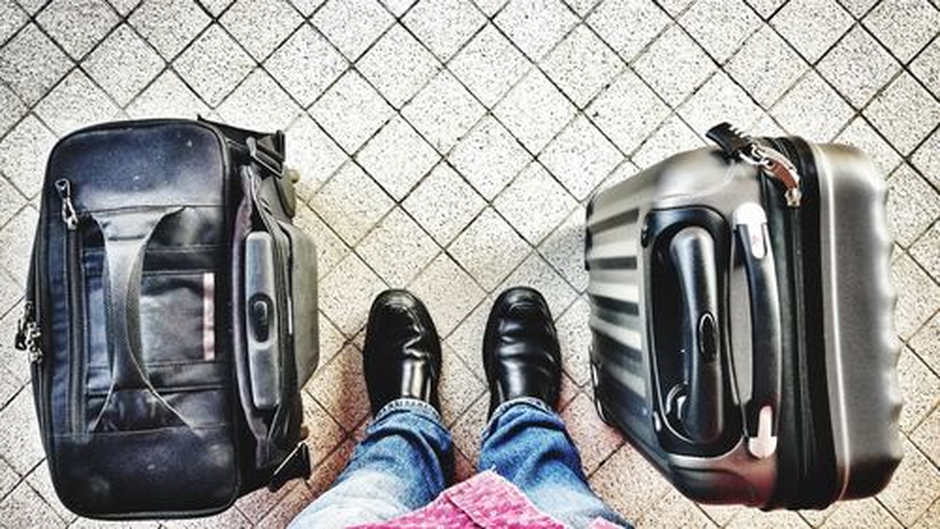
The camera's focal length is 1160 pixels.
0.25 m: is the silver hard-shell suitcase @ (751,320) wider than that? Reply YES or NO.
Answer: YES
Edge to edge, how wide is the black duffel bag @ (168,317)? Use a full sentence.
Answer: The width across the black duffel bag @ (168,317) works out to 0.32 m.
How long is the pair of black shoes @ (422,358) physically? Use a full sentence.
Answer: Lengthwise, the pair of black shoes @ (422,358) comes in at around 0.26 m.
How far apart, point to point, are the black duffel bag @ (168,317) and the denim jean cuff @ (512,405)? Use a full sentence.
Answer: The segment joining the black duffel bag @ (168,317) and the denim jean cuff @ (512,405) has a length of 0.46 m.
Okay, the silver hard-shell suitcase @ (751,320) versus the denim jean cuff @ (512,405): which one's closer to the camera? Use a full sentence.
Answer: Of the silver hard-shell suitcase @ (751,320) and the denim jean cuff @ (512,405), the shallower in depth is the silver hard-shell suitcase.
What's the depth of the blue jeans @ (429,467) in this frame? Use a full sentence.
Answer: From where the picture was taken, the blue jeans @ (429,467) are about 1.43 m away.
Tell me the distance from the camera to the black leather shoe @ (521,349). Use a full sentence.
Answer: Relative to the camera, the black leather shoe @ (521,349) sits at a depth of 1.49 m.
